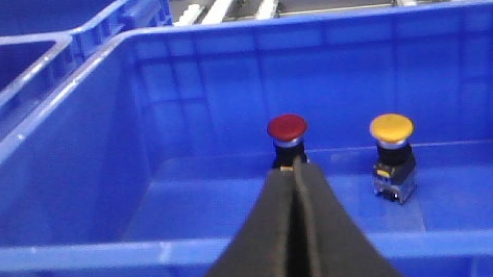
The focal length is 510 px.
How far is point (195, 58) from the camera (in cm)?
53.8
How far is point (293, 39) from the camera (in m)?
0.52
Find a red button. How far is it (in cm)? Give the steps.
Pixel: (286, 128)
Edges: (271, 136), (303, 119)
Span in pixels = sqrt((303 - 271)^2 + (136 - 119)^2) = 36 px
True span ≈ 3.6 cm
Depth = focal length * true span / span in pixels = 510 * 3.6 / 36 = 51.0 cm
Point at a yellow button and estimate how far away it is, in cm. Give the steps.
Pixel: (390, 128)
Edges: (370, 128), (414, 128)
Span in pixels = 414 - 370 = 44 px
True span ≈ 3.9 cm
Depth = focal length * true span / span in pixels = 510 * 3.9 / 44 = 45.2 cm
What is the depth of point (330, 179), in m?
0.53
